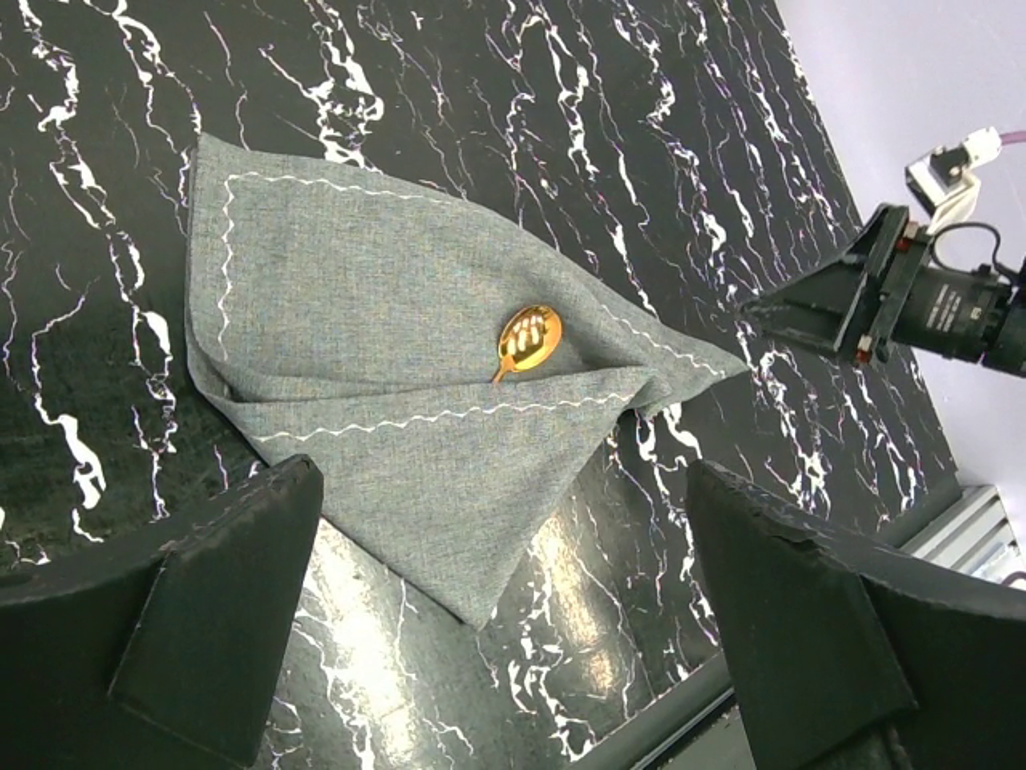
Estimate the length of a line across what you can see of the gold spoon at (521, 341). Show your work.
Real size ≈ 3.9 cm
Edges: (510, 319), (534, 366)
Size in the image = sqrt((534 - 510)^2 + (366 - 319)^2) = 53 px
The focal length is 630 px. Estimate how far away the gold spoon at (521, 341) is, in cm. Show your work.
Distance from the camera = focal length * real size / size in the image = 630 * 3.9 / 53 = 46.4 cm
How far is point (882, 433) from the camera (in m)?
0.683
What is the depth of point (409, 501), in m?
0.410
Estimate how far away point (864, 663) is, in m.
0.077
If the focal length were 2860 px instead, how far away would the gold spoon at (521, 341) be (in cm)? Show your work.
Distance from the camera = focal length * real size / size in the image = 2860 * 3.9 / 53 = 210.5 cm
